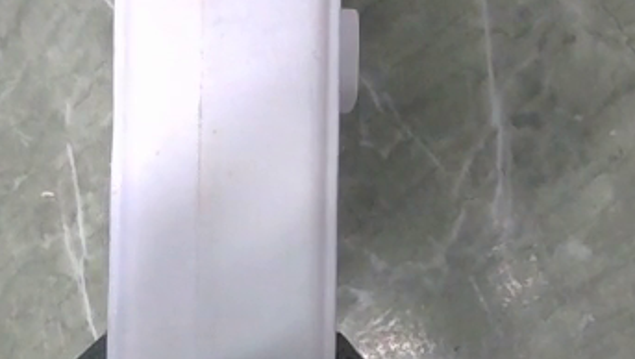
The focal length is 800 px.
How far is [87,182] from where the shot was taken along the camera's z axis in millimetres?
249

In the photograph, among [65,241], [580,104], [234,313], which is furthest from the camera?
[65,241]

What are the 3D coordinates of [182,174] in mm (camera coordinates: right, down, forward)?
(-17, 0, 98)

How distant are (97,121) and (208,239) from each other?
159 mm

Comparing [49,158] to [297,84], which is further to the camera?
[49,158]

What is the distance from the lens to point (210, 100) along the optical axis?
3.92 inches

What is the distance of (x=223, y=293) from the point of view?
98 millimetres

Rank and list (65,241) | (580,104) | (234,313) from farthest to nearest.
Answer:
1. (65,241)
2. (580,104)
3. (234,313)

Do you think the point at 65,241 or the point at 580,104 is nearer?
the point at 580,104

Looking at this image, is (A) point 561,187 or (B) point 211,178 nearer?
(B) point 211,178

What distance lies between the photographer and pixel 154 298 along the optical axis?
0.10 m

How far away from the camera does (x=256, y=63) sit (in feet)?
0.33

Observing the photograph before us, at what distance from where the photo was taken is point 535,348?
0.24 m

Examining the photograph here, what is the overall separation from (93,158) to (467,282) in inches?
4.77

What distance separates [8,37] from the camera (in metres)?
0.24

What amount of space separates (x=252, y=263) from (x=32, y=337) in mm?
189

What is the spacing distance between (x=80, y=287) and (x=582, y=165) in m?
0.16

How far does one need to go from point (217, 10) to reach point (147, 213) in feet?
0.09

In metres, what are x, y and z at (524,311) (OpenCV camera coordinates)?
(0.062, 0.040, 0.243)

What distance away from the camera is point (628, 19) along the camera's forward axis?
226 mm

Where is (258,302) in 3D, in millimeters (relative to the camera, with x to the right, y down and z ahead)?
(-7, 15, 98)

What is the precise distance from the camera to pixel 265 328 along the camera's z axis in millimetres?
98

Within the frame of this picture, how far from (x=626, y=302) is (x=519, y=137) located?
5.9cm
